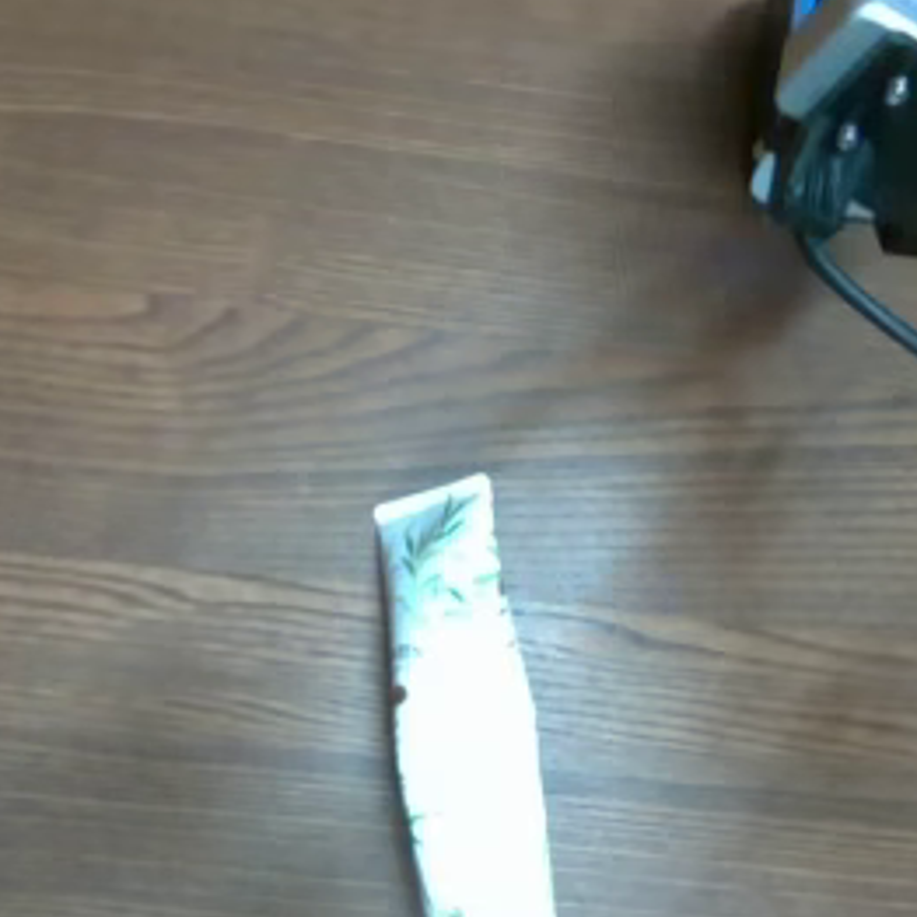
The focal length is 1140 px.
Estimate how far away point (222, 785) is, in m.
0.474
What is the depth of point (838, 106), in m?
0.311
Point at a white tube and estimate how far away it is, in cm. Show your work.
Position in the image: (467, 733)
Edges: (399, 767), (537, 747)
Size in the image = sqrt((537 - 399)^2 + (767 - 747)^2) = 139 px
Actual size: about 5.6 cm
Distance = focal length * actual size / size in the image = 1140 * 5.6 / 139 = 45.9 cm
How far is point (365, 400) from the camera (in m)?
0.519
